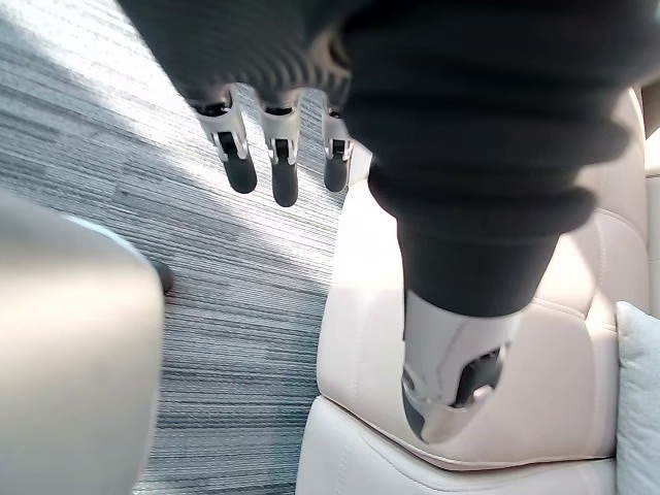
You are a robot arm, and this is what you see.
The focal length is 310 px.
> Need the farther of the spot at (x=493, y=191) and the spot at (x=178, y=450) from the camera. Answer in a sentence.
Between the spot at (x=493, y=191) and the spot at (x=178, y=450), the one lying at greater depth is the spot at (x=178, y=450).
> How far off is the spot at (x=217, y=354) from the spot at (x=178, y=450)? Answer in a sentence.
The distance from the spot at (x=178, y=450) to the spot at (x=217, y=354) is 165 millimeters.
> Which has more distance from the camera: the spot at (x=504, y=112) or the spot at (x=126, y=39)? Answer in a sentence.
Between the spot at (x=504, y=112) and the spot at (x=126, y=39), the one that lies farther from the camera is the spot at (x=126, y=39).
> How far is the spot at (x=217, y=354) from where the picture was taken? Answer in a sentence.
The distance between the lens and the spot at (x=217, y=354) is 573 millimeters.
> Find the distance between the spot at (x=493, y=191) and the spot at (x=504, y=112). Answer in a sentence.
The spot at (x=493, y=191) and the spot at (x=504, y=112) sit about 15 millimeters from each other.
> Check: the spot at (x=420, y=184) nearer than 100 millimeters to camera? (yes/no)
yes
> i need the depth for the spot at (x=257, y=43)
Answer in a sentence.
Looking through the camera, the spot at (x=257, y=43) is about 65 millimeters away.
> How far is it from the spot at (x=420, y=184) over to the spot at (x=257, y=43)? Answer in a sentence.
Taking depth into account, the spot at (x=420, y=184) and the spot at (x=257, y=43) are 45 millimeters apart.
